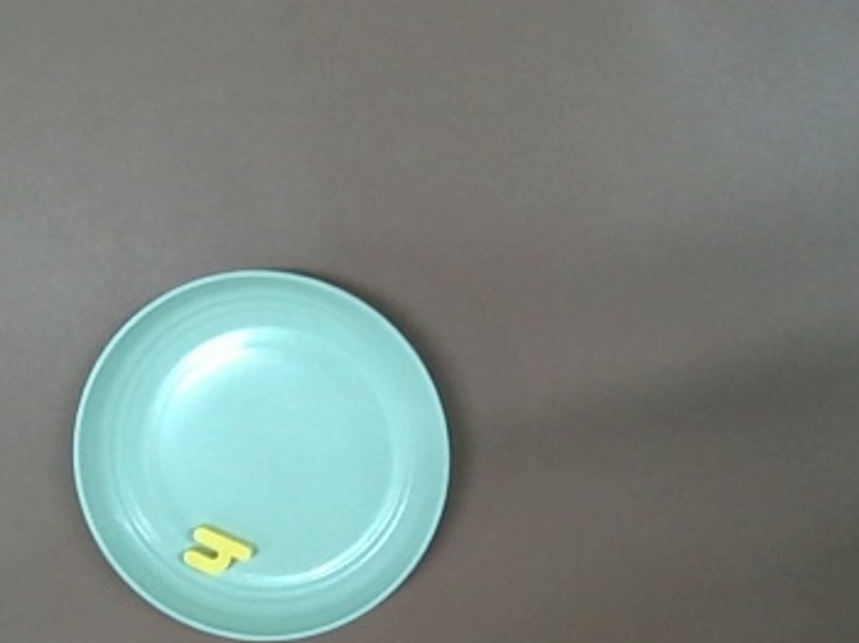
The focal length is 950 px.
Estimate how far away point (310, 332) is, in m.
0.513
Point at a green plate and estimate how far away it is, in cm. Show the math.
Pixel: (258, 408)
Edge pixels: (74, 456), (447, 456)
Apparent span = 447 - 74 = 373 px
Real span ≈ 19.9 cm
Distance = focal length × real span / apparent span = 950 × 19.9 / 373 = 50.7 cm
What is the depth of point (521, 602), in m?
0.538
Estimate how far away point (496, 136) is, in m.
0.501
